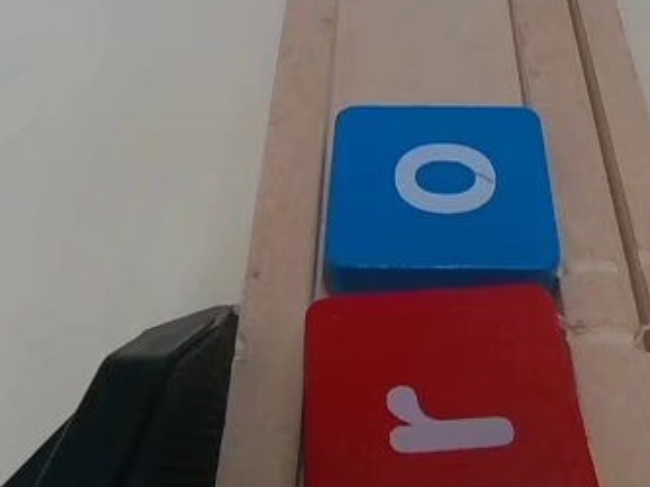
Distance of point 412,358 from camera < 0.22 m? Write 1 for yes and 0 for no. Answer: 1
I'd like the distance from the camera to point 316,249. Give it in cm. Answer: 10.9 cm
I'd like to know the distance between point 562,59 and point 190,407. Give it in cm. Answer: 9.0 cm
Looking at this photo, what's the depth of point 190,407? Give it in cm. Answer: 8.3 cm
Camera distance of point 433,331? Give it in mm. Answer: 91 mm
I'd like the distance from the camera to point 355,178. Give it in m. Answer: 0.109 m
